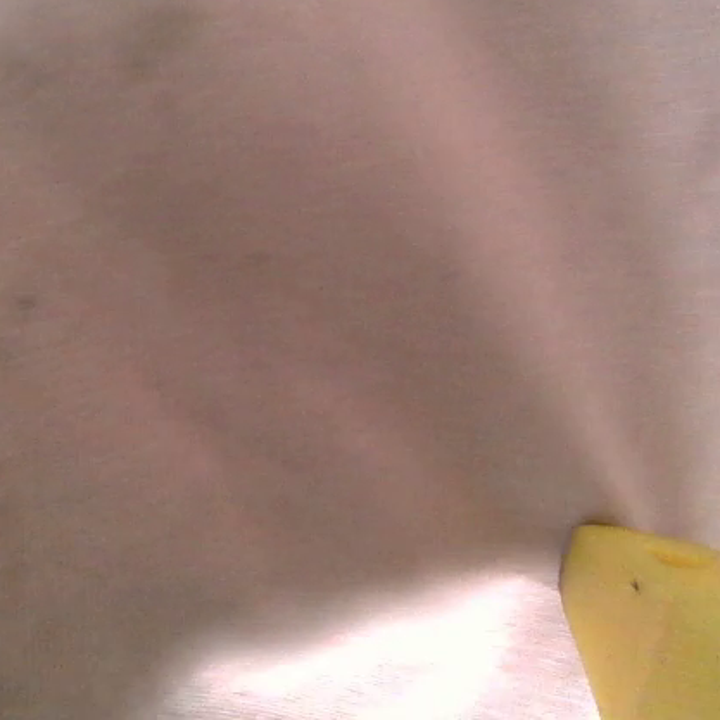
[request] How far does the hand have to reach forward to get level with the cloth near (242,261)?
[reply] Approx. 0.010 m.
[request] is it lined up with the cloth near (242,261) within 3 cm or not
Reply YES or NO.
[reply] NO.
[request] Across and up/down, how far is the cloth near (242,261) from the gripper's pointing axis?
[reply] Left: 0.005 m / up: 0.041 m.
